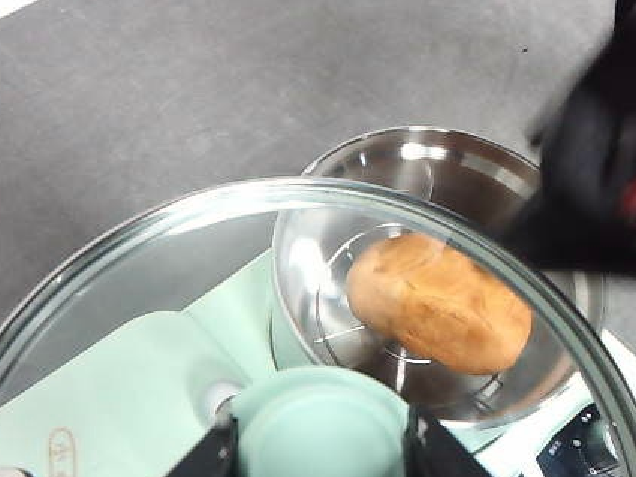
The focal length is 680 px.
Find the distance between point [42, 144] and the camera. around 497 mm
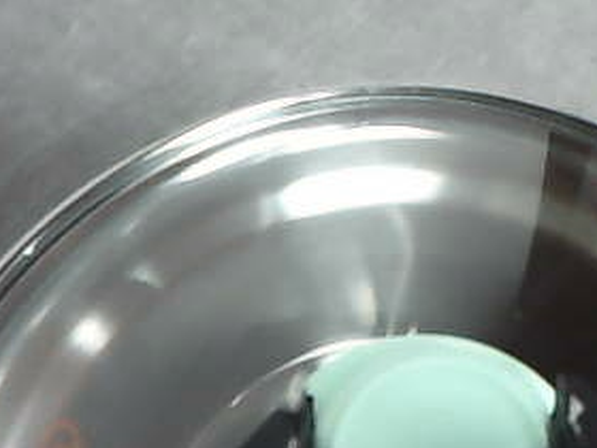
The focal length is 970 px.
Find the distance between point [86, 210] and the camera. around 180 mm
